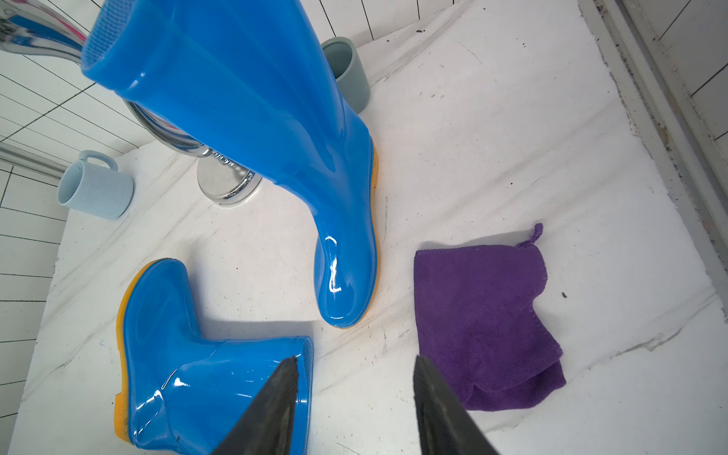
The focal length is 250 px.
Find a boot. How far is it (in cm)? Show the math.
Position in the image: (193, 381)
Endpoints: (120, 355), (312, 359)
Size in the image = sqrt((312 - 120)**2 + (359 - 355)**2) = 192 px
True size ~ 25.0 cm
Distance from the camera = focal length * true size / size in the image = 250 * 25.0 / 192 = 32.6 cm
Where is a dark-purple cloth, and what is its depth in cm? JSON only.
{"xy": [494, 351], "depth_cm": 24.2}
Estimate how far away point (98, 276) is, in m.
0.541
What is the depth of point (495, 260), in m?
0.259
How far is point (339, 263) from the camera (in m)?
0.286
